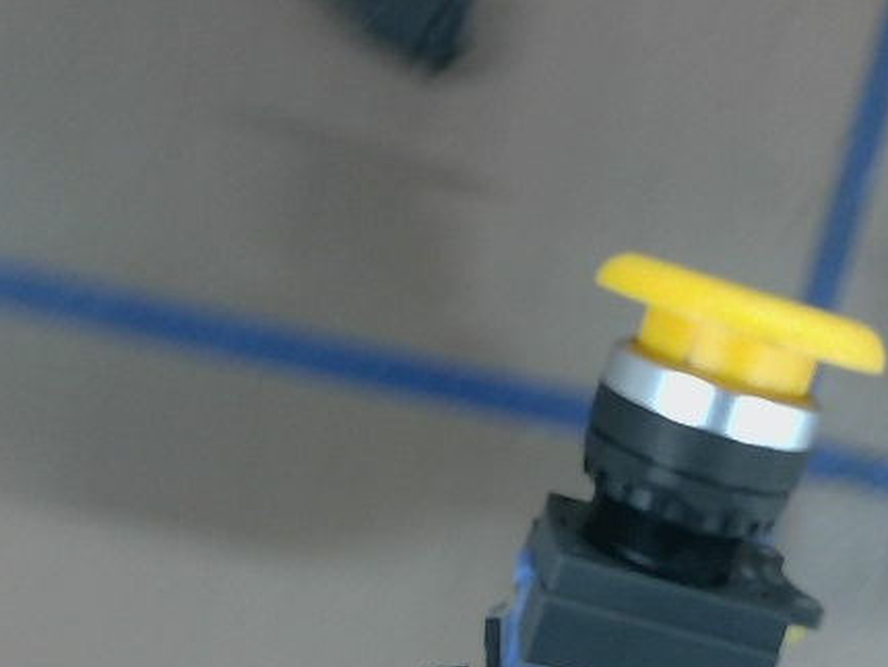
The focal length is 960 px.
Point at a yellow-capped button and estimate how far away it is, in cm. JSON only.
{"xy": [746, 337], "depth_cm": 12.2}
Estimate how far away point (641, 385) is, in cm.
12.5
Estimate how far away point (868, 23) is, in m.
0.25
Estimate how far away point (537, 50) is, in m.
0.24
